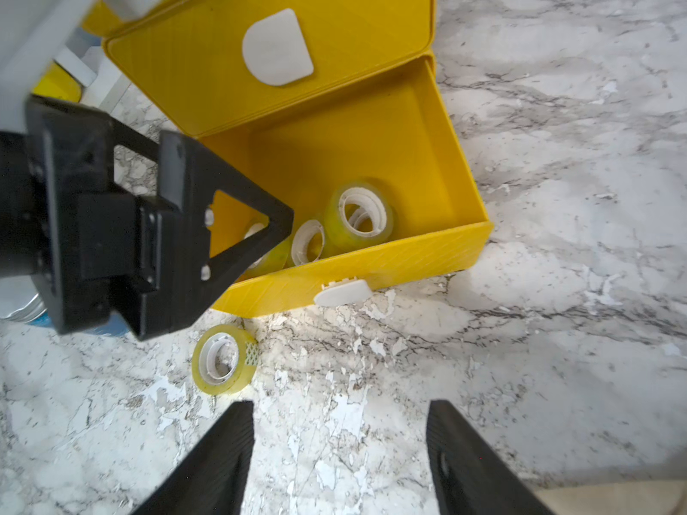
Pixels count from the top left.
How far does the hand need to go straight ahead to be even with the glossy yellow-green tape roll @ x=225, y=356?
A. 11.4 centimetres
B. 24.0 centimetres
C. 34.8 centimetres
D. 16.6 centimetres
A
need to line the fingers up with the glossy yellow-green tape roll @ x=225, y=356, which way, left or right?
A. left
B. right
A
